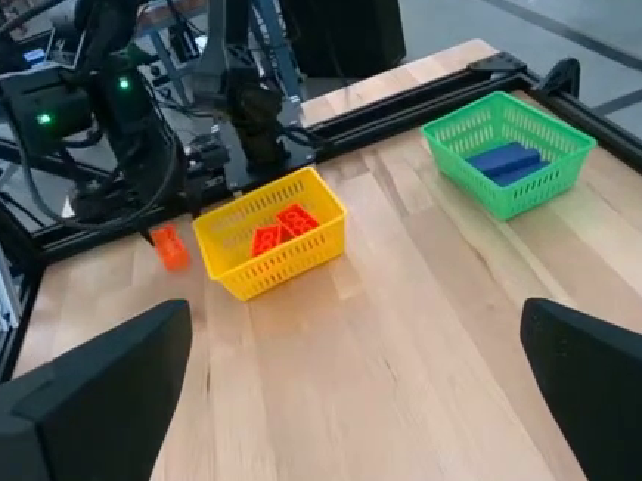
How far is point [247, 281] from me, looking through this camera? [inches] 19.1 inches.
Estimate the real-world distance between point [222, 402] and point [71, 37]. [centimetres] 37.7 centimetres.
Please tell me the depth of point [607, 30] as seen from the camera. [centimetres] 245.0 centimetres.
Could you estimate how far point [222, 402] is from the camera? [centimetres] 42.8 centimetres.
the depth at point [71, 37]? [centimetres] 46.0 centimetres.
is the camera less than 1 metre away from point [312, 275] Yes.
